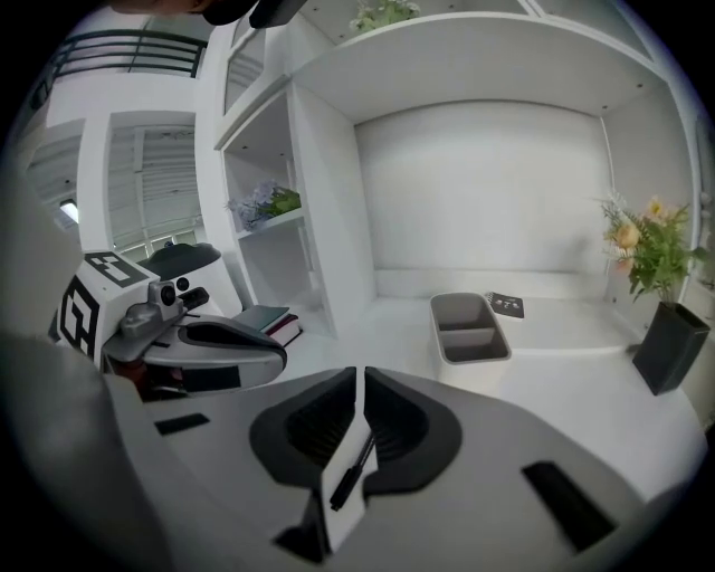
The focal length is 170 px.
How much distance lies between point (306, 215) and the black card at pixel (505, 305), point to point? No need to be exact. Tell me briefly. Looks like 17 inches.
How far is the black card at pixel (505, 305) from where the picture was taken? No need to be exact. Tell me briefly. Roughly 12 inches.
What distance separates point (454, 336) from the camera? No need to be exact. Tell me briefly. Roughly 8 inches.
